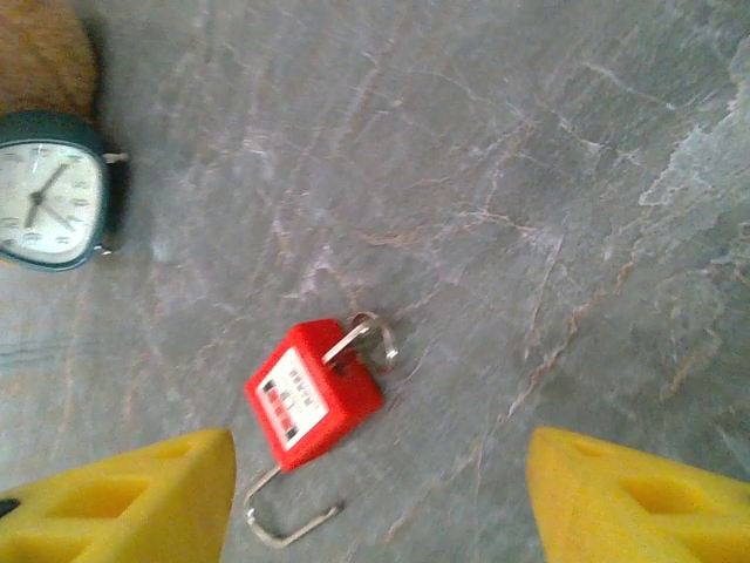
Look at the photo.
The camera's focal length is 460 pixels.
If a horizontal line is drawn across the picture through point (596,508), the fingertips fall above it.
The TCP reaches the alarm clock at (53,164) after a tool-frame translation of 18.7 centimetres left, 1.7 centimetres up and 19.3 centimetres forward.
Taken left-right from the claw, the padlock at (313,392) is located 2.3 centimetres left.
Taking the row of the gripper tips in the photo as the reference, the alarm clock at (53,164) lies above it.
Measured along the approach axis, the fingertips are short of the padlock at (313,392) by 5.6 centimetres.
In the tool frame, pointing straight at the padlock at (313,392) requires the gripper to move down.
